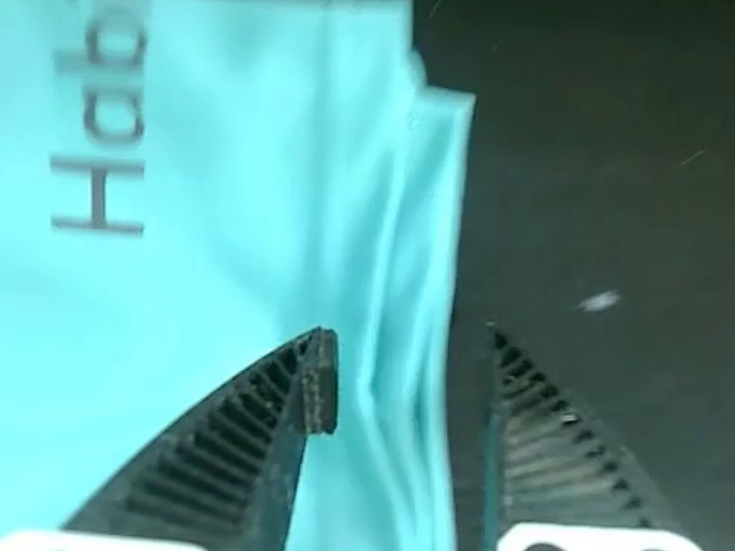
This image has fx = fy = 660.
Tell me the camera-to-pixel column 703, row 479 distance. 19.8 centimeters
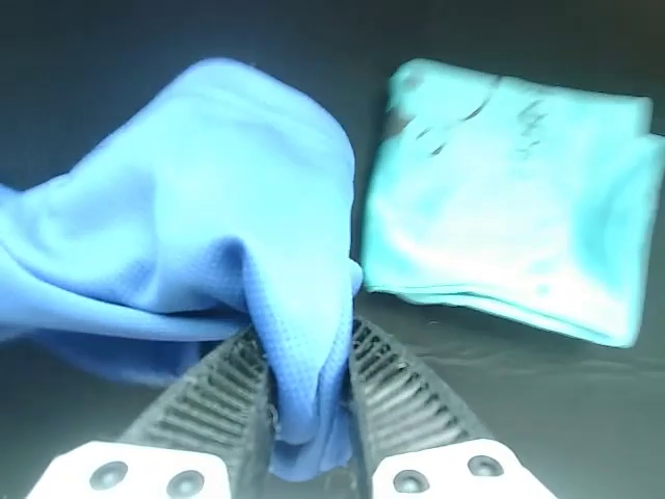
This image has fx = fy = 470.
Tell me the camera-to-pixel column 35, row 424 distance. 27.9 centimeters
